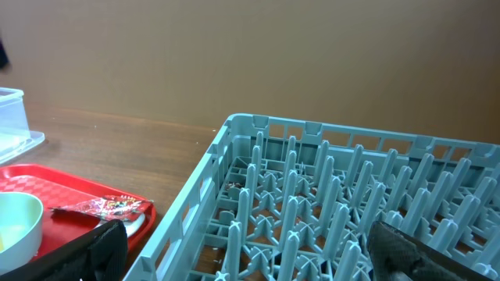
Scanning the image from left to right, would you reach the red wrapper before or after the gripper? before
When adding a border on one side to centre the red wrapper, which side gets the border, left or right? left
